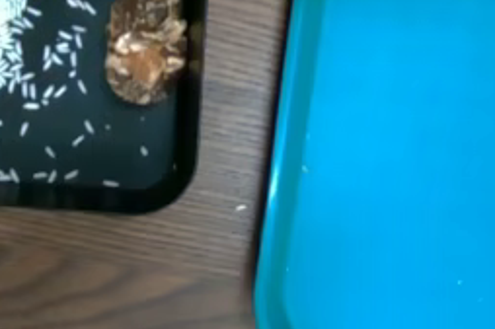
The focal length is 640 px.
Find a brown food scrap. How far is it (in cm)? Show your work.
Pixel: (145, 63)
Edges: (110, 31), (186, 31)
Size in pixels = 186 - 110 = 76 px
True size ≈ 3.2 cm
Depth = focal length * true size / size in pixels = 640 * 3.2 / 76 = 26.9 cm
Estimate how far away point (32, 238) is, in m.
0.288
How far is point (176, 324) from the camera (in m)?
0.292
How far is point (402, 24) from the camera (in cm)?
29.3
